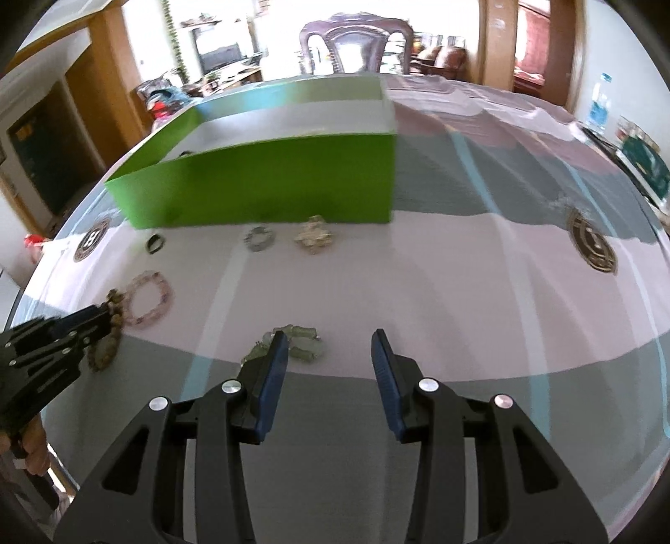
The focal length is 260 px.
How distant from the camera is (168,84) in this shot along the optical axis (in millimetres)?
2162

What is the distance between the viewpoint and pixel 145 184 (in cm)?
17.3

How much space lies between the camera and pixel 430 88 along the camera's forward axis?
0.449 metres

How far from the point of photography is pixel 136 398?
122 mm

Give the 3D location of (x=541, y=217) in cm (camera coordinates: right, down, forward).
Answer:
(19.9, -5.2, 18.5)

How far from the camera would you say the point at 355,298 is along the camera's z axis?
0.158 meters

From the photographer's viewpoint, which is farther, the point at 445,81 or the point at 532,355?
the point at 445,81

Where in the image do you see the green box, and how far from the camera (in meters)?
(268,184), 0.171 meters

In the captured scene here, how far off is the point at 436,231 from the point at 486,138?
223mm

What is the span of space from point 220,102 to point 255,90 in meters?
0.059

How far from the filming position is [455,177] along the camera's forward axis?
22.5 cm

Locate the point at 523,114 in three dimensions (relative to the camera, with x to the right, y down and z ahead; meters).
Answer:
(0.417, -0.346, 0.373)

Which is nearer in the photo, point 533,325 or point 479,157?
point 533,325

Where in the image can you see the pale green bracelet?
(292, 341)

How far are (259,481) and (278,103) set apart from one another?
1.281 ft

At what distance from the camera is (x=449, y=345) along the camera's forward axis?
132mm

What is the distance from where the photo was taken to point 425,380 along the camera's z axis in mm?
77

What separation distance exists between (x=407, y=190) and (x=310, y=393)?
0.591 feet

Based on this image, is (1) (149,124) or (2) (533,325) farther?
(1) (149,124)
